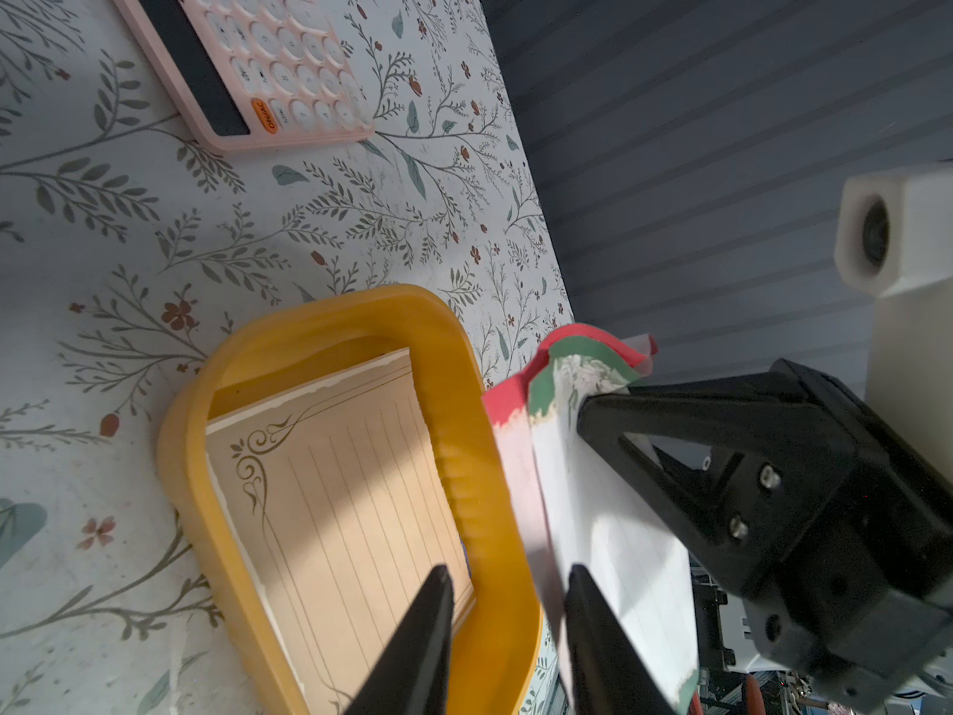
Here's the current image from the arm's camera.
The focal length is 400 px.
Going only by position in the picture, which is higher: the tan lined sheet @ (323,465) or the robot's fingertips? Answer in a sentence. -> The tan lined sheet @ (323,465) is higher in the picture.
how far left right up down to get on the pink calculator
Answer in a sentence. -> To center the pink calculator on the tool axis, the gripper moves 13.8 centimetres left and 12.3 centimetres up.
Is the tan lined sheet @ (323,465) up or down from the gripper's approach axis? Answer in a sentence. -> In the gripper's frame, the vertical direction toward the tan lined sheet @ (323,465) is down.
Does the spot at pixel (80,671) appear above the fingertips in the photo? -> No.
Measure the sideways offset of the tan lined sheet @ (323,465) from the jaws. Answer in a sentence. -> With respect to the gripper tips, the lateral displacement of the tan lined sheet is 9.8 centimetres left.
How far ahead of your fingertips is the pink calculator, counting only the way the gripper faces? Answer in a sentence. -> Along the tool axis, the pink calculator sits beyond the tool tip by 19.8 centimetres.
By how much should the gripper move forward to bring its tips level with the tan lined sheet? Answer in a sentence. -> Projected onto the approach axis, the distance from the fingertips to the tan lined sheet comes to 10.4 centimetres.
